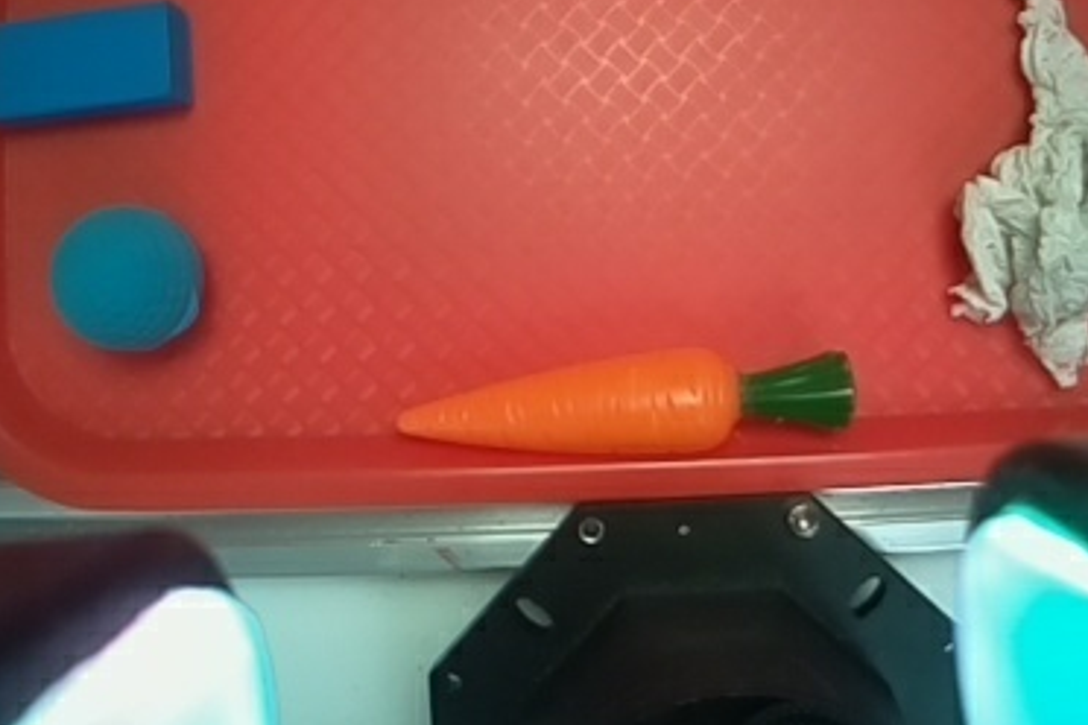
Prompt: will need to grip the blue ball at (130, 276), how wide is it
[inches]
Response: Approx. 1.6 inches

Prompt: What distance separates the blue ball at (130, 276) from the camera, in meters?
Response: Approx. 0.263 meters

